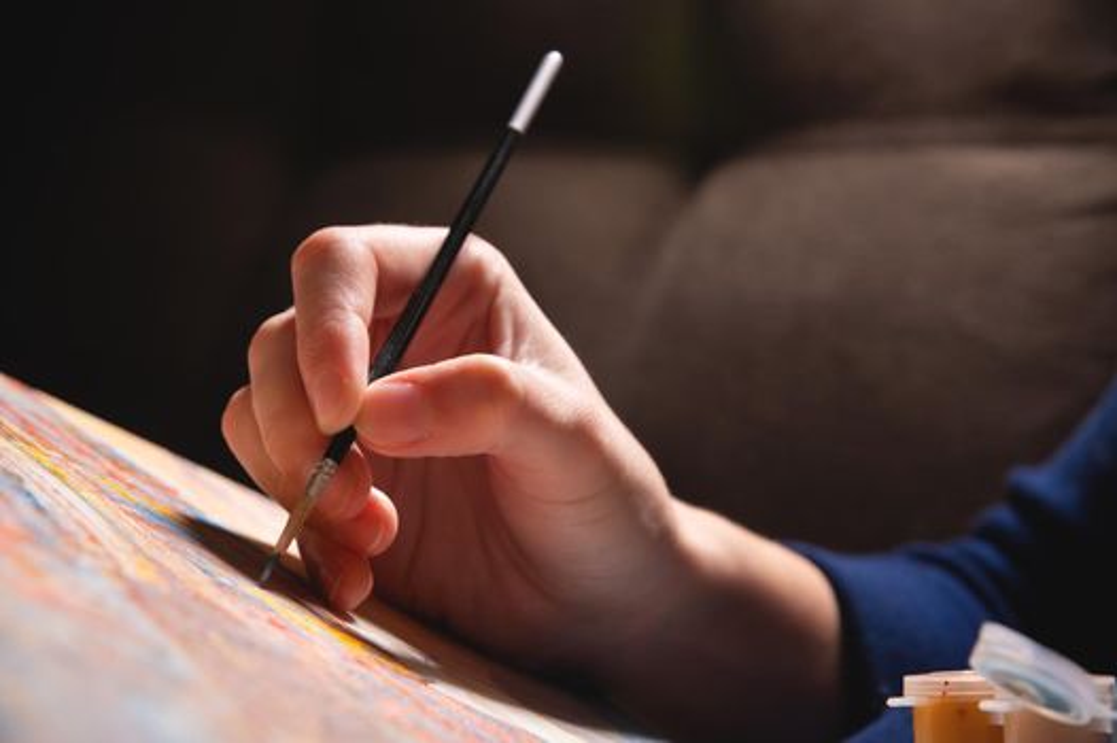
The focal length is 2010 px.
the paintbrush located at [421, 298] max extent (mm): 184
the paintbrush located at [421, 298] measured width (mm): 6
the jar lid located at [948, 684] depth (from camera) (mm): 502
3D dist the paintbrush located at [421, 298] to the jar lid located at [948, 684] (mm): 203
